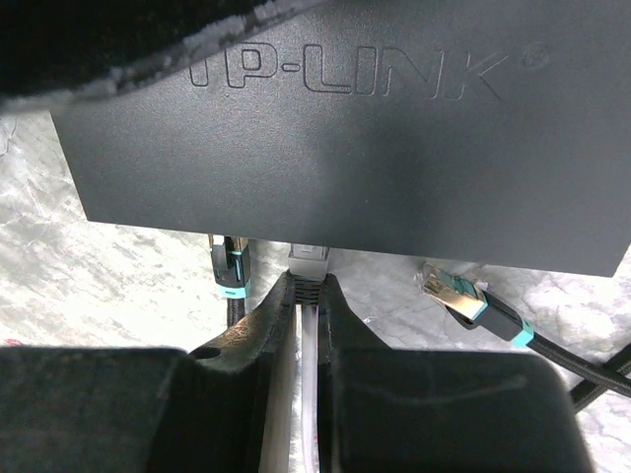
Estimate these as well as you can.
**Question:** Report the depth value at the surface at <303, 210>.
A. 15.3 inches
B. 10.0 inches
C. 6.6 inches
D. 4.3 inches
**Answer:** D.

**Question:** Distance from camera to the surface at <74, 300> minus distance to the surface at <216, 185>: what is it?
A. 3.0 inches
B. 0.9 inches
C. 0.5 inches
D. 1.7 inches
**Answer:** A.

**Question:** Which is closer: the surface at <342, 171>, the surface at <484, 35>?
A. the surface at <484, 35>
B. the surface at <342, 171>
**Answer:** A.

